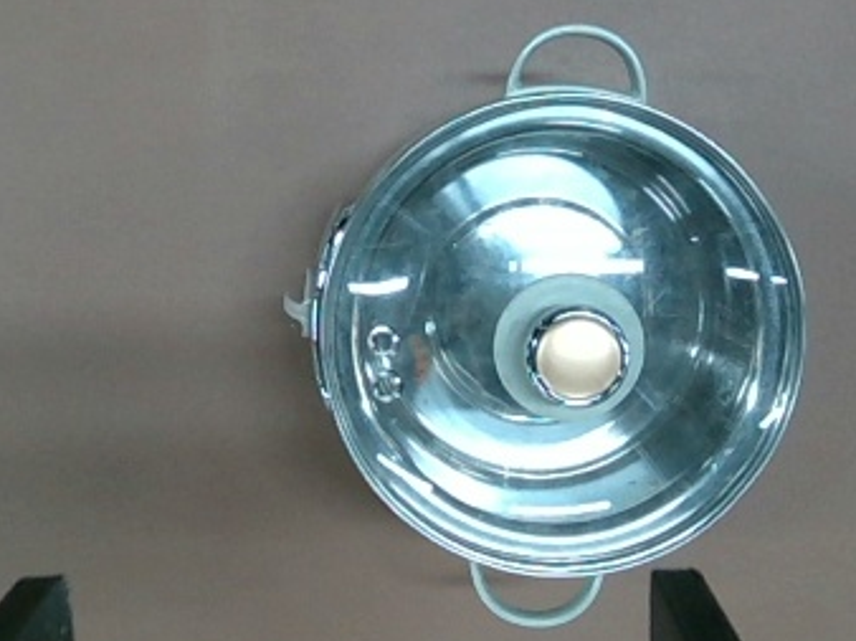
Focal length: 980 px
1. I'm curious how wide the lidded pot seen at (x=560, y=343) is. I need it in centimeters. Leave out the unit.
23.5
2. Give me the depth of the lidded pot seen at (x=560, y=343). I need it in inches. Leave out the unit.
16.9
